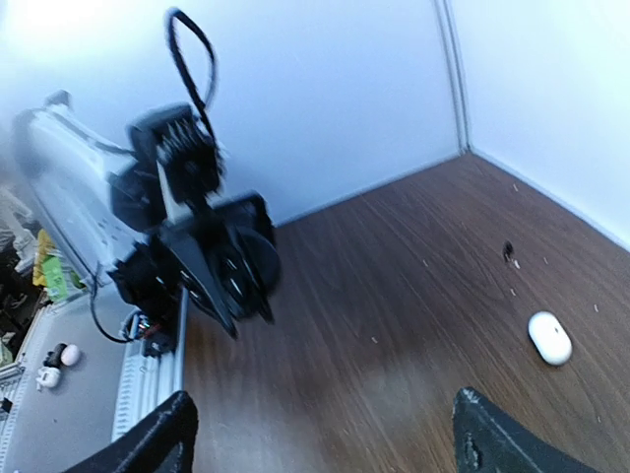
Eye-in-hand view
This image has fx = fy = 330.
Q: What distance is the spot at pixel (348,397) from the camera at?
Options: 0.747 m | 0.358 m
A: 0.358 m
Q: Is the spot at pixel (365,457) less than 0.4 m from the camera?
Options: Yes | No
A: Yes
Q: How much more remote from the camera is the spot at pixel (350,288) than the spot at pixel (242,453)?
Options: 0.362 m | 0.174 m
A: 0.174 m
Q: What's the camera depth reading for the spot at pixel (74,192)?
Options: 0.261 m | 0.401 m
A: 0.401 m
Q: For this image, is the spot at pixel (303,311) less than 1 m away from the camera?
Options: Yes | No
A: Yes
